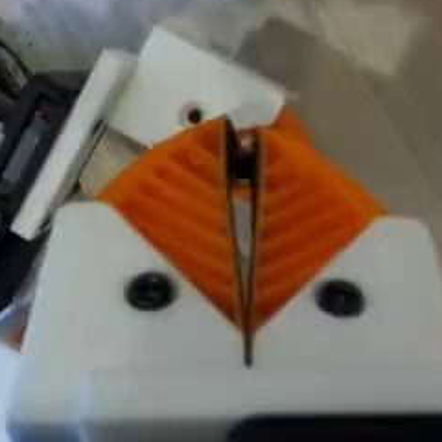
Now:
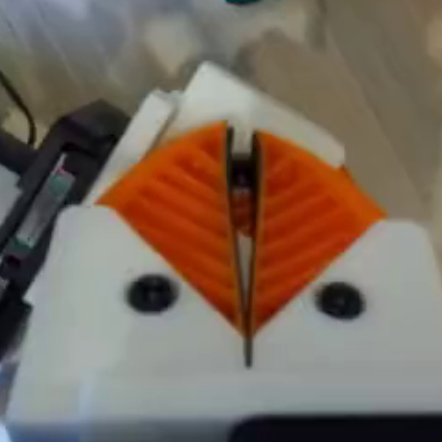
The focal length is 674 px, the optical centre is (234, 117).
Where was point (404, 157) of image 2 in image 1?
[402, 132]
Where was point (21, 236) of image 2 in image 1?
[6, 176]
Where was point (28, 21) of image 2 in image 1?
[59, 23]
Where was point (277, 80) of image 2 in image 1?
[278, 64]
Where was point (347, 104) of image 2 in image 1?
[344, 83]
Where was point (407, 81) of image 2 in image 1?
[401, 59]
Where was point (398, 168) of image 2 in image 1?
[398, 143]
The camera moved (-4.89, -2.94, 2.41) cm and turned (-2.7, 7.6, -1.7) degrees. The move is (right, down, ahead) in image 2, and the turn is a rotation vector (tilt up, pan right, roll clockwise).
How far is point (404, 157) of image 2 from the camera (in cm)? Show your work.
Same point in image 1: (402, 132)
Lens distortion: small
Corrected for the turn = (402, 132) rotated by (2.7, -7.6, 1.7) degrees = (310, 104)
Shift in x = 310 - 404 = -94 px
Pixels from centre = 310 - 234 = 76 px
Depth = (focal length * move right - pixels from centre * move ahead) / shift = (674 * (-4.89) - 76 * 2.41) / (-94) = (-3295.86 - 183.16) / (-94) = -3479.02 / (-94) = 37.0 cm
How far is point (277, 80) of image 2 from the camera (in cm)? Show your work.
Same point in image 1: (278, 64)
Lens distortion: small
Corrected for the turn = (278, 64) rotated by (2.7, -7.6, 1.7) degrees = (190, 32)
Shift in x = 190 - 277 = -87 px
Pixels from centre = 190 - 234 = -44 px
Depth = (focal length * move right - pixels from centre * move ahead) / shift = (674 * (-4.89) - (-44) * 2.41) / (-87) = (-3295.86 - (-106.04)) / (-87) = -3189.82 / (-87) = 36.7 cm
